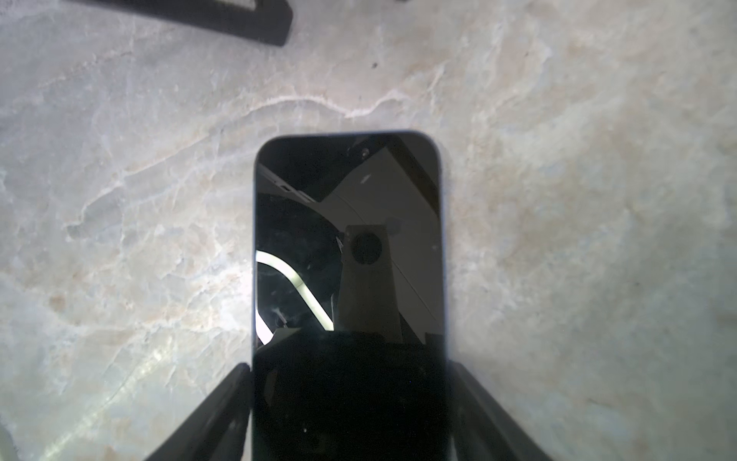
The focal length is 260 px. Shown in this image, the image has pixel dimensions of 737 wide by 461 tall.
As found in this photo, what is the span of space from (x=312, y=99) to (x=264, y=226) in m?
0.06

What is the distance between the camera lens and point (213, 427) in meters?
0.07

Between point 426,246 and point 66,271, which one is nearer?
point 426,246

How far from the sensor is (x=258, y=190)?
11.1cm

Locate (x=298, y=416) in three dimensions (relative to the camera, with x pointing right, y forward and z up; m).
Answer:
(-0.019, 0.099, -0.066)

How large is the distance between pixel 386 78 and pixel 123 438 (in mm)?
186

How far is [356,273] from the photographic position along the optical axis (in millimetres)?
102

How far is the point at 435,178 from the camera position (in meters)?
0.10

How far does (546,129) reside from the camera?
3.98 inches

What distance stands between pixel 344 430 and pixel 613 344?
0.10m

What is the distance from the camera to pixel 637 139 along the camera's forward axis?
9.6 cm

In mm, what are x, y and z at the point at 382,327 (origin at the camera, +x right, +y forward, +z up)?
(13, 98, -35)

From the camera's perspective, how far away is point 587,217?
0.10 m

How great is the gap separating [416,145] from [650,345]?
10.6 centimetres

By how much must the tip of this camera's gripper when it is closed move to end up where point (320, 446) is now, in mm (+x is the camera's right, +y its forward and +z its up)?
(-9, 2, -25)

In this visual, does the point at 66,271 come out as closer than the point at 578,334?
No

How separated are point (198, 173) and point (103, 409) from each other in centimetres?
10.7

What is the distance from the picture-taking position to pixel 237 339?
4.30 inches

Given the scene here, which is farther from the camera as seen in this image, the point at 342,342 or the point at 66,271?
the point at 66,271

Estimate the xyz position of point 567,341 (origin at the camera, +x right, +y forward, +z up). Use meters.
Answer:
(0.079, 0.093, -0.038)

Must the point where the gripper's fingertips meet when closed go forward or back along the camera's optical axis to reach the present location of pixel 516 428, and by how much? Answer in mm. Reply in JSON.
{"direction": "back", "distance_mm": 31}

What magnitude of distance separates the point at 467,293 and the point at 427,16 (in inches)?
4.36

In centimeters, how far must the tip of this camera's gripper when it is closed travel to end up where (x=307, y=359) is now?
1.7

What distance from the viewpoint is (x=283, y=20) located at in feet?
0.37

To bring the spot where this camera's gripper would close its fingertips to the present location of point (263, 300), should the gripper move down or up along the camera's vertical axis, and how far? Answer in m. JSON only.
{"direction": "up", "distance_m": 0.024}
